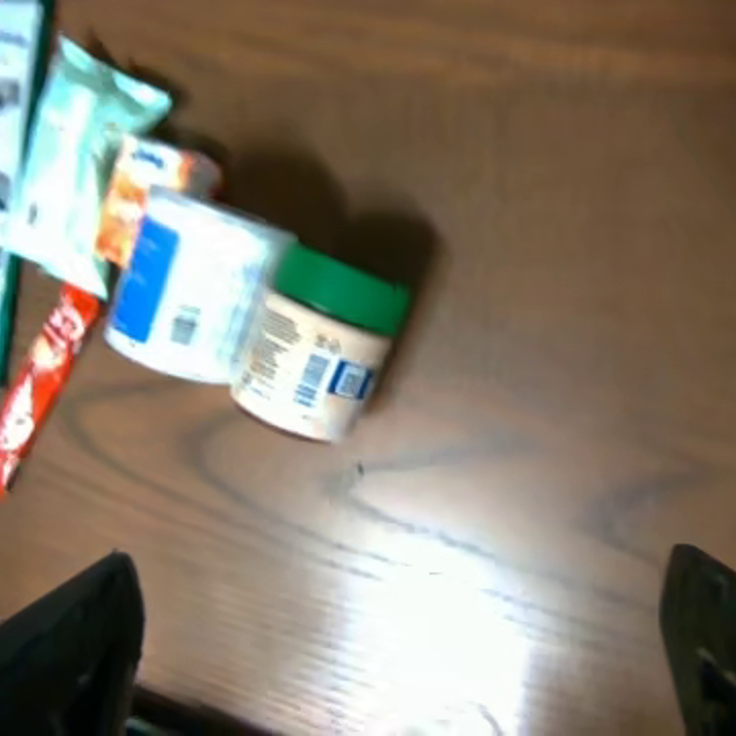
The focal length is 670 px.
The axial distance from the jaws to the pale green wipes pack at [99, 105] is 0.333 meters.
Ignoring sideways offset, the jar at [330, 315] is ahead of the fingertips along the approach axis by 0.212 meters.
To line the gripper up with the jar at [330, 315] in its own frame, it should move 0.029 meters left and 0.034 meters down.
